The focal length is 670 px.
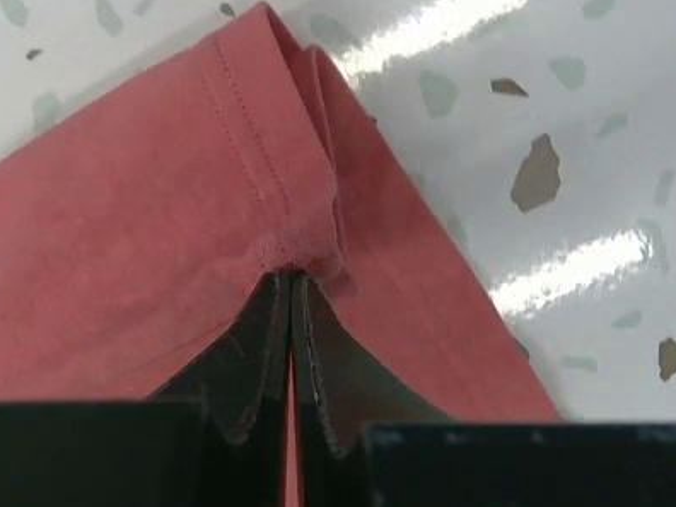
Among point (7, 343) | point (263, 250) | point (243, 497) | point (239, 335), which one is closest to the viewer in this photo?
point (243, 497)

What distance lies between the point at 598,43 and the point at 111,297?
0.155 meters

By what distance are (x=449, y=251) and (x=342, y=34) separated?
0.071 metres

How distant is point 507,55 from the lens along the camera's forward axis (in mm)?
192

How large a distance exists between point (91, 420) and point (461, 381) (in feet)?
0.604

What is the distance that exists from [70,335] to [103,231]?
0.035 metres

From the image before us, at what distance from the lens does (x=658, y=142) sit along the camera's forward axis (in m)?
0.193

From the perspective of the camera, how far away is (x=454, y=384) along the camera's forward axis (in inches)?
8.20

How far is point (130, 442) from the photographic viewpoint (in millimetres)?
33

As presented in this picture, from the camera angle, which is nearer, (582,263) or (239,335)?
(239,335)

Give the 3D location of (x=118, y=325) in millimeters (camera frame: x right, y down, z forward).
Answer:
(-63, 21, 192)

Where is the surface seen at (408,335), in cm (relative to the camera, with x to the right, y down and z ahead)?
(2.1, 2.4, 20.6)

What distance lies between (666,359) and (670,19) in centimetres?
9.8

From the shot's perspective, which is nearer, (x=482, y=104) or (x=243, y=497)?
(x=243, y=497)

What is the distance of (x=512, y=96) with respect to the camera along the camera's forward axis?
0.637ft

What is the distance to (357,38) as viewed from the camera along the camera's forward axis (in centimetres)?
19.4

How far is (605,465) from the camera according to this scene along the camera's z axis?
0.109 ft

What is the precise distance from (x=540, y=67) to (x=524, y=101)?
10 millimetres

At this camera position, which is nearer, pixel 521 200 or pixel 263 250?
pixel 263 250

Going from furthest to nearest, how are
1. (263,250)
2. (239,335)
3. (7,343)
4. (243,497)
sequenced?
1. (7,343)
2. (263,250)
3. (239,335)
4. (243,497)

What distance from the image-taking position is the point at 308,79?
0.182 metres

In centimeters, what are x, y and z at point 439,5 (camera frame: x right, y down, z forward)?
(2.9, -7.1, 19.0)

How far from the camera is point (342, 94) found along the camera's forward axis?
0.191 meters
